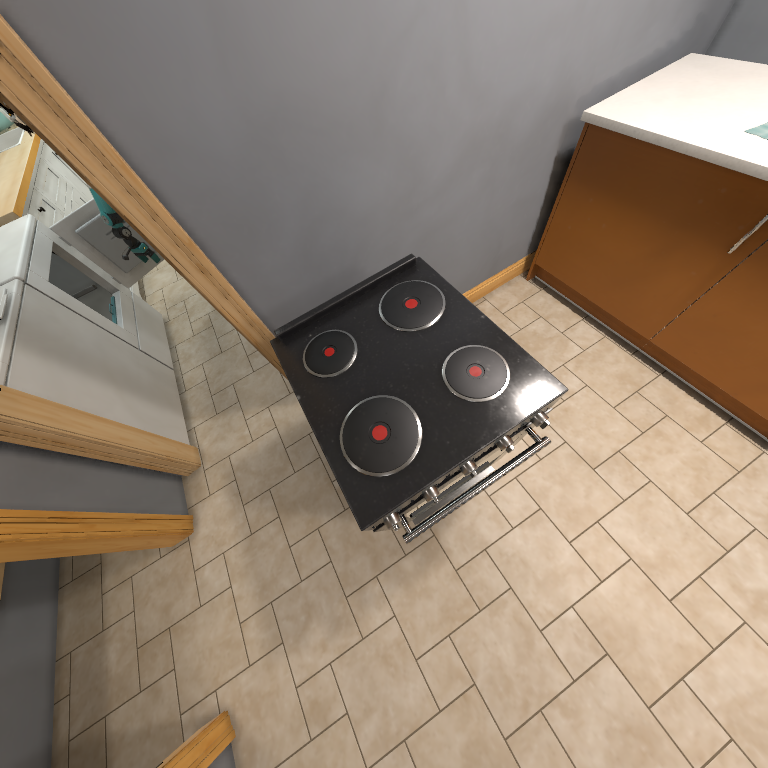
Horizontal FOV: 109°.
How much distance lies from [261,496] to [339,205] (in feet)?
4.88

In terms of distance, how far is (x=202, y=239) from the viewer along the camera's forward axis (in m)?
0.84

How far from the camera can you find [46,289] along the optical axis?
138.7cm

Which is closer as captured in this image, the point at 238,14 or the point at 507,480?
the point at 238,14

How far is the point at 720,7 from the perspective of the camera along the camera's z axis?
1191 mm

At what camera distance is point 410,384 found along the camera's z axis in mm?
681

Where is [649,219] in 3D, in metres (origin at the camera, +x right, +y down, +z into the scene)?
(1.128, -0.699, 1.156)

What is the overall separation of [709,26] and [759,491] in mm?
2101

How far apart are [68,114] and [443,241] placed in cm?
124.9

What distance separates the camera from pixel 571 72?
3.466ft

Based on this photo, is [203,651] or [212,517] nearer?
[203,651]

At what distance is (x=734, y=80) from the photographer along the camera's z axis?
1.05 metres

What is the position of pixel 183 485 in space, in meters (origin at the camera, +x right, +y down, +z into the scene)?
(-1.209, 0.612, 1.639)

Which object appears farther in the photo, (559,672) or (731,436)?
(731,436)

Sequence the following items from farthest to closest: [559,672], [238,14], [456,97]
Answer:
[559,672] > [456,97] > [238,14]

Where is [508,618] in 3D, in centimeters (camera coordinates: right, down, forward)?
(52.0, 97.9, 113.5)

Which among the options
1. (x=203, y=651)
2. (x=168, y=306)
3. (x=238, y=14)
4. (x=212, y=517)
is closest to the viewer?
(x=238, y=14)

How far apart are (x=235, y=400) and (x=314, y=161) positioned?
152.3cm

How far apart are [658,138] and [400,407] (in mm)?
1378

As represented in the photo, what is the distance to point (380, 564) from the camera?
4.247ft

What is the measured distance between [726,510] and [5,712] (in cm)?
316.8

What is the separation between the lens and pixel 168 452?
58.61 inches

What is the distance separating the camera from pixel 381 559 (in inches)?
51.30
